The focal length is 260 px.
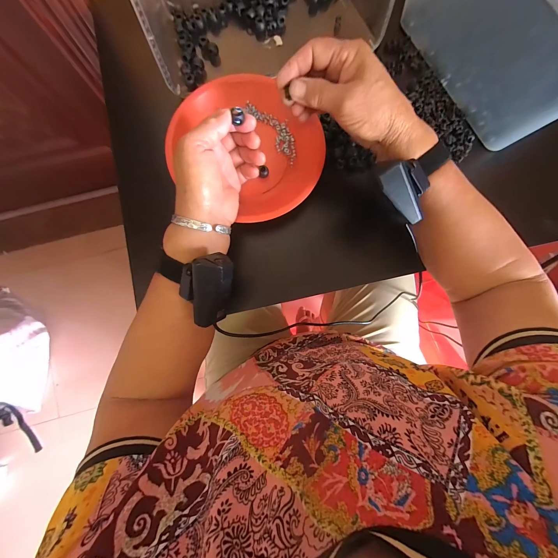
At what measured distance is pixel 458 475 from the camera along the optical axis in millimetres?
163

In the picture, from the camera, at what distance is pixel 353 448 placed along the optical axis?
0.20 meters

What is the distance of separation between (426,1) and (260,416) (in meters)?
0.55

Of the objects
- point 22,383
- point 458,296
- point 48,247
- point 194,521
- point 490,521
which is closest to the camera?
point 490,521

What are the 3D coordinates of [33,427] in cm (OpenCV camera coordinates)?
(-97.9, 59.1, 101.8)

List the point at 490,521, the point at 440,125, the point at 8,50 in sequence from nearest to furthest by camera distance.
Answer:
the point at 490,521
the point at 440,125
the point at 8,50

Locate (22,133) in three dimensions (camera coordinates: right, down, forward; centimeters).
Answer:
(-78.4, -44.7, 78.2)

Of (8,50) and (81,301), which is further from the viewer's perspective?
(81,301)

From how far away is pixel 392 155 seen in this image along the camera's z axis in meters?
0.26

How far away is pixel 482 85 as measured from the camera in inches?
14.19

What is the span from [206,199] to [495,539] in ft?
0.98

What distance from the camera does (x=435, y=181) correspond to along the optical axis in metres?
0.26

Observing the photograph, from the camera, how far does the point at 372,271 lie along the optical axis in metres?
0.39

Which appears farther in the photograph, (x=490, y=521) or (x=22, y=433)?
(x=22, y=433)

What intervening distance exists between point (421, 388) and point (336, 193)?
10.78 inches

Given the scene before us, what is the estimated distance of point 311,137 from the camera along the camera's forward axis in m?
0.34

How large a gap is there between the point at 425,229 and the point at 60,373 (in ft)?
4.58

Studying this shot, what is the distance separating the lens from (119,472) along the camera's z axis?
0.632 ft

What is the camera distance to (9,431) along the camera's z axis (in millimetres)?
1009

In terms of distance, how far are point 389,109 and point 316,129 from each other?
116 mm

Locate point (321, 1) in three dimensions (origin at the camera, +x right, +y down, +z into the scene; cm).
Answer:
(6.1, -40.3, 37.1)

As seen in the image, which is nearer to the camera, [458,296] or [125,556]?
[125,556]

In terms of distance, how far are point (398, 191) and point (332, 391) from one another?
0.20 m
